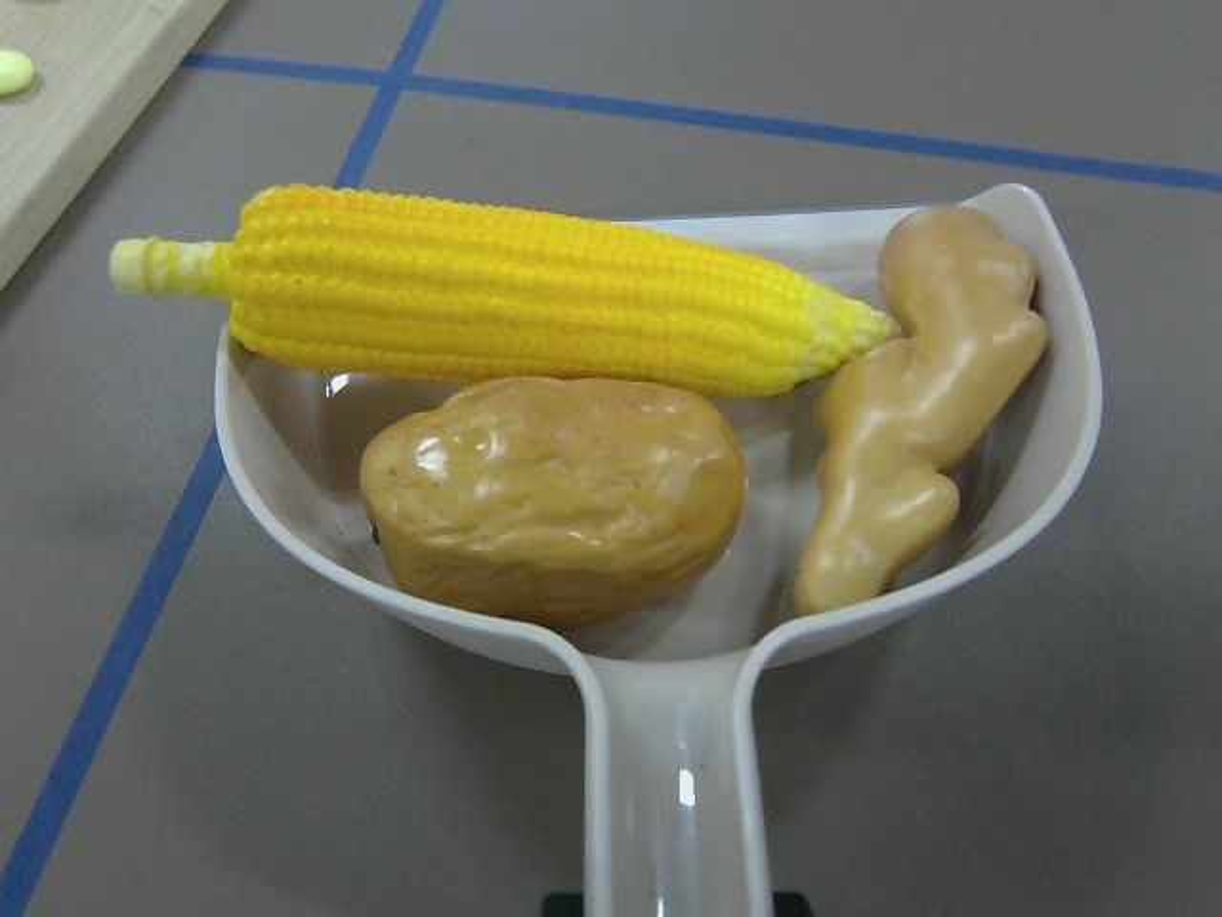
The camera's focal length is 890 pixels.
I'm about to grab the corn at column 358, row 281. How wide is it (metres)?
Around 0.041 m across.
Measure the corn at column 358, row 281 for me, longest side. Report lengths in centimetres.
About 19.6 cm, I think.
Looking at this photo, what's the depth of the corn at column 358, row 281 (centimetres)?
Somewhere near 21.2 cm.
